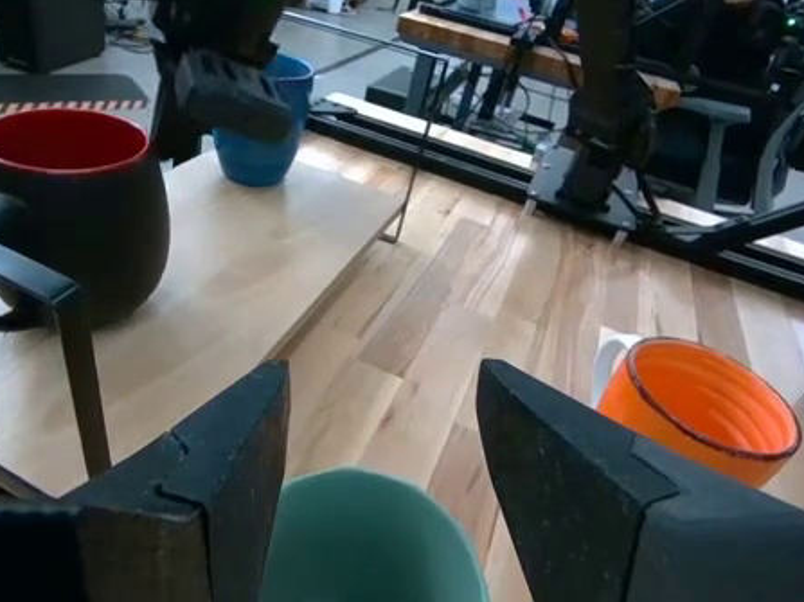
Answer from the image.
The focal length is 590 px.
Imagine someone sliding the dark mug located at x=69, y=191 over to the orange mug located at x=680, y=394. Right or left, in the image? Right.
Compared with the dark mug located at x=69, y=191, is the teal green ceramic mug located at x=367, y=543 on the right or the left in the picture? Right.
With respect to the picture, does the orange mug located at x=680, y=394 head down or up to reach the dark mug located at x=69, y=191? Up.
